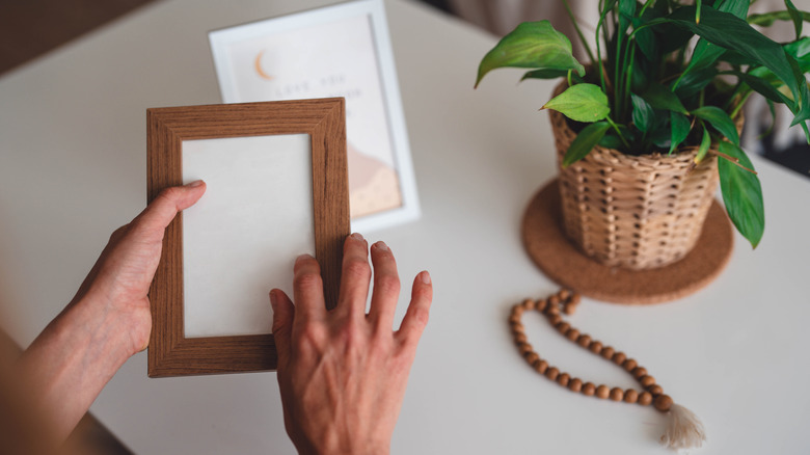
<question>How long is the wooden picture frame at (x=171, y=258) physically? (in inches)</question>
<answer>8.4 inches.</answer>
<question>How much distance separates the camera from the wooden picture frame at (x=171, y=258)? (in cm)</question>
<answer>72.6 centimeters.</answer>
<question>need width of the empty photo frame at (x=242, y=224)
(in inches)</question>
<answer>5.8 inches.</answer>
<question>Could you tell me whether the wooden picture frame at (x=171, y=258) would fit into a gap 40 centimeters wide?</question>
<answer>Yes.</answer>
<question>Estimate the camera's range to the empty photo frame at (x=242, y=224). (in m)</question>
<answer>0.732 meters.</answer>
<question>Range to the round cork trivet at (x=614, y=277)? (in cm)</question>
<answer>84.0 centimeters.</answer>
